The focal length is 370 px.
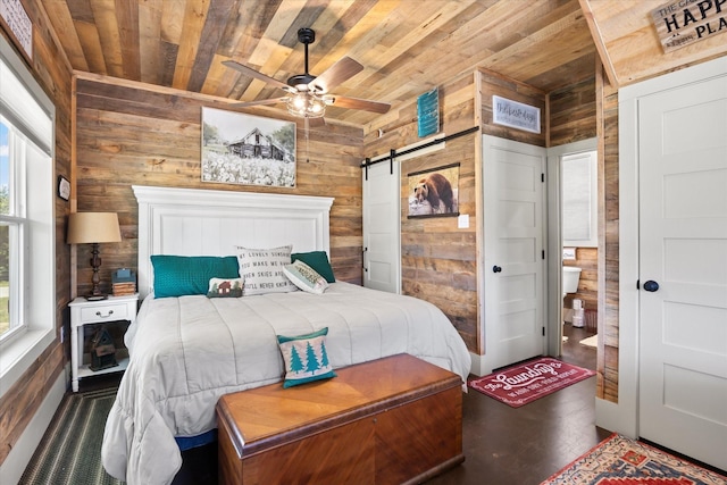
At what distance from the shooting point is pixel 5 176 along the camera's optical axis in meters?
2.14

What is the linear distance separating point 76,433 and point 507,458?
8.28 ft

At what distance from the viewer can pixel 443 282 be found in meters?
3.60

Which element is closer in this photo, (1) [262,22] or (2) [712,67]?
(2) [712,67]

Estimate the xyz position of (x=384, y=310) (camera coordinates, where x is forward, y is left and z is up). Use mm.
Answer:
(2420, -137, -443)

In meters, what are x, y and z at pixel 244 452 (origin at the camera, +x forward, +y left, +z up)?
(1.36, 0.43, -0.77)

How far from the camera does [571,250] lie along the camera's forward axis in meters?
5.26

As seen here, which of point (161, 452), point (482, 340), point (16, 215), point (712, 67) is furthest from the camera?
point (482, 340)

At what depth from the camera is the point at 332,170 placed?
4574 mm

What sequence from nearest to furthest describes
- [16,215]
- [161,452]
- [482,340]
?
1. [161,452]
2. [16,215]
3. [482,340]

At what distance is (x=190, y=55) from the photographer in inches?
116

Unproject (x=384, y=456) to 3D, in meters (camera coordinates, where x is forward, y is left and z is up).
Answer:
(1.69, -0.10, -0.97)

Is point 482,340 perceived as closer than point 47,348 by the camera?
No

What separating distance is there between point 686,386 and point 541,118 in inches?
102

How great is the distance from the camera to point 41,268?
242 cm

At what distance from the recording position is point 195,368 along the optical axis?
1730 mm

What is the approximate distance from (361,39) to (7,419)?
2984mm

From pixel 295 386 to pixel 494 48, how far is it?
2769mm

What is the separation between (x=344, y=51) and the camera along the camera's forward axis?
9.57 feet

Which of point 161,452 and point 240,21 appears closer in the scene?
point 161,452

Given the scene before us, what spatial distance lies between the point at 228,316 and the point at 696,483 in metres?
2.56

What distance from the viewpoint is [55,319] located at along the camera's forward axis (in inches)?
98.6

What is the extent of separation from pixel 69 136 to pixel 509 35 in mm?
3639
